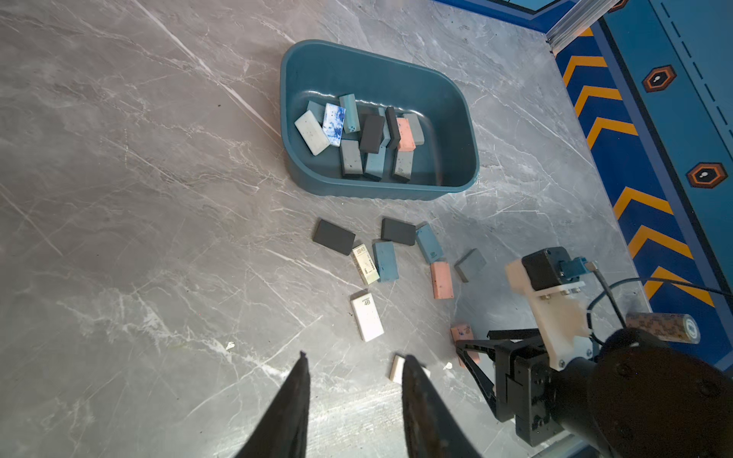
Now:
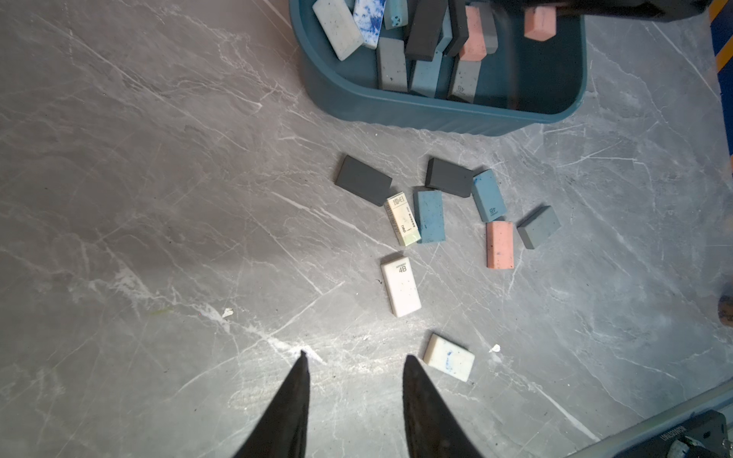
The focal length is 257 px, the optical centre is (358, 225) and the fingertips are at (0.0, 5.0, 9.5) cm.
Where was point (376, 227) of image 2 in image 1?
[346, 271]
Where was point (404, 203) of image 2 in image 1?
[365, 252]
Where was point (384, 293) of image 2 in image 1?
[354, 323]
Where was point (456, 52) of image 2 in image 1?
[395, 146]
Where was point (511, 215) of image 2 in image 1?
[449, 257]
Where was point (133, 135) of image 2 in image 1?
[165, 213]
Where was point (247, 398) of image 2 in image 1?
[244, 419]
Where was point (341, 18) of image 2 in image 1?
[314, 130]
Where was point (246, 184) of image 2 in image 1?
[246, 244]
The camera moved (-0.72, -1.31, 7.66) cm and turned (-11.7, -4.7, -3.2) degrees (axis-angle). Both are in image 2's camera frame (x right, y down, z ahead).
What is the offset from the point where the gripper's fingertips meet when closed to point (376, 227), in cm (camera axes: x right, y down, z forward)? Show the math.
In image 1: (346, 271)
Lens distortion: small, but non-square pixels can throw off triangulation
Estimated depth ≈ 22.8 cm
Right of the camera = (x − centre x) × depth / focal length = (376 − 358) × 22.8 / 257 = 1.6 cm
Down from the camera = (y − centre y) × depth / focal length = (227 − 225) × 22.8 / 257 = 0.2 cm
From the fingertips = (right, down, depth) − fingertips = (1.6, 0.2, 22.8) − (0.0, 5.0, 9.5) = (1.6, -4.8, 13.3) cm
If I closed now, would that point be between the fingertips? no
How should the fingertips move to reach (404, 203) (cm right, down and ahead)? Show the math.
In image 1: (365, 252)
Lens distortion: small
With the camera's turn undone = (365, 252) rotated by (11.7, 4.7, 3.2) degrees = (386, 200)
Disparity in x = 386 − 404 = -18 px
Pixels from centre = 386 − 358 = 28 px
Depth = (focal length × move right − pixels from centre × move ahead) / disparity = (257 × (-0.72) − 28 × 7.66) / (-18) = (-185.04 − 214.48) / (-18) = -399.52 / (-18) = 22.2 cm
Right of the camera ≈ 4.0 cm
Down from the camera ≈ -1.7 cm
From the fingertips = (right, down, depth) − fingertips = (4.0, -1.7, 22.2) − (0.0, 5.0, 9.5) = (4.0, -6.7, 12.7) cm
If I closed now, would that point be between the fingertips? no
